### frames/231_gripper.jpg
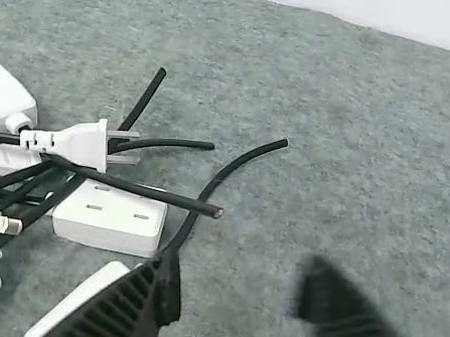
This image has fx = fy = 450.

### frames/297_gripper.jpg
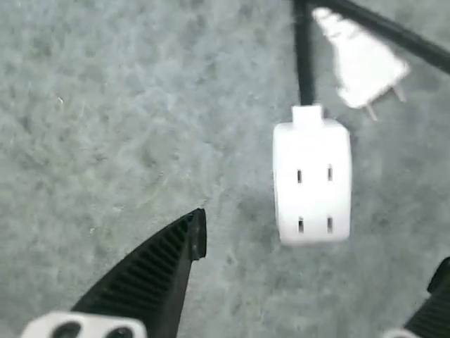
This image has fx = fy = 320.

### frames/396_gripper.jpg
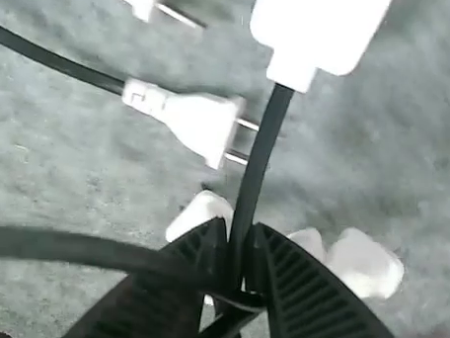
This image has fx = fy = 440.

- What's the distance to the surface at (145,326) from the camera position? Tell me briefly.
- I'd say 92 millimetres.
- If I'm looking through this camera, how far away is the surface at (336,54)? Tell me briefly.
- I'd estimate 103 millimetres.
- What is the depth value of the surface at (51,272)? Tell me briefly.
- Its depth is about 215 millimetres.
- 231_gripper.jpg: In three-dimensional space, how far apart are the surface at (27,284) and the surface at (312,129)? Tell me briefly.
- Best guess: 189 millimetres.
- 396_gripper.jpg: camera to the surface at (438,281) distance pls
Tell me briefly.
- About 177 millimetres.
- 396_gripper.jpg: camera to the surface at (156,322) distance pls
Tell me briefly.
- I'd say 93 millimetres.
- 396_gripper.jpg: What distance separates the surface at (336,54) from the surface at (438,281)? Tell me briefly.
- Straight line: 121 millimetres.
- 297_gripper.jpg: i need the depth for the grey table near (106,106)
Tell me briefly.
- About 136 millimetres.
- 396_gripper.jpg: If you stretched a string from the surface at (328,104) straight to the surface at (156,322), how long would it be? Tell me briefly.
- Approximately 88 millimetres.
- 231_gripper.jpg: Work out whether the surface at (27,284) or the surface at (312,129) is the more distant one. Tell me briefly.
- The surface at (312,129) is the farther one.
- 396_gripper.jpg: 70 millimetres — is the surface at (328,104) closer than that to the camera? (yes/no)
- No
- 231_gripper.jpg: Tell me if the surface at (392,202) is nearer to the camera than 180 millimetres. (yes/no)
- No
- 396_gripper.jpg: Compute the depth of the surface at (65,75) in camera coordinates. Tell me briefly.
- Estimated at 158 millimetres.
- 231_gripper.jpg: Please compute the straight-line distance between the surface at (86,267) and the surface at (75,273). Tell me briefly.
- Roughly 5 millimetres.
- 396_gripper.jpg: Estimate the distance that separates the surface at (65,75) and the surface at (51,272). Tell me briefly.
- Around 101 millimetres.
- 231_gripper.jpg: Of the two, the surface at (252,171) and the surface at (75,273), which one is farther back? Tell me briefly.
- The surface at (252,171).
